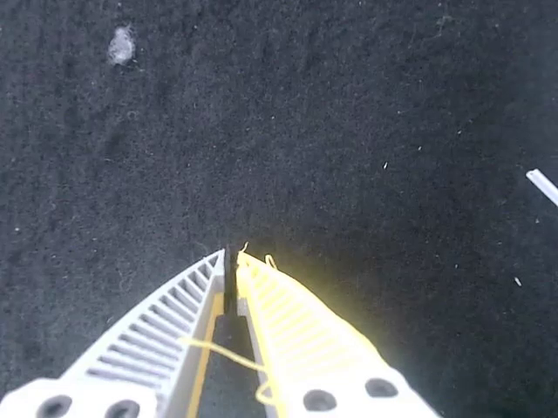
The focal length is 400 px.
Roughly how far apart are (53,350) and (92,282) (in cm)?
2.7

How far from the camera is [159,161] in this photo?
0.476 ft

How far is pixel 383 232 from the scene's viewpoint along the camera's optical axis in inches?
5.50

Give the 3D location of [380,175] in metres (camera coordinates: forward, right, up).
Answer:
(0.141, 0.040, 0.010)

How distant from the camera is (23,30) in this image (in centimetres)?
15.2

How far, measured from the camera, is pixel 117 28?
15.0cm

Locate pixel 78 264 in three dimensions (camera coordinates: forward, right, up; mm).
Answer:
(144, -68, -22)

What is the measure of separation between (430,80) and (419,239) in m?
0.06

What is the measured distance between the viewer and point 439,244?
138 mm

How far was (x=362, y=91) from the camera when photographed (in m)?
0.14

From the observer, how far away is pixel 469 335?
0.14m

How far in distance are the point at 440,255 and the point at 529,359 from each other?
1.78 inches

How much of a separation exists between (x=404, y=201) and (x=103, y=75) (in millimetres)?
120

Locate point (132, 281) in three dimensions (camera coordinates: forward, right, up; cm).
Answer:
(14.2, -4.8, -2.8)

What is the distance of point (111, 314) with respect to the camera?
0.464 ft

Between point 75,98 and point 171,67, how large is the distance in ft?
0.12

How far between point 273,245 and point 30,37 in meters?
0.12

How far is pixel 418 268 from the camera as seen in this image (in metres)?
0.14
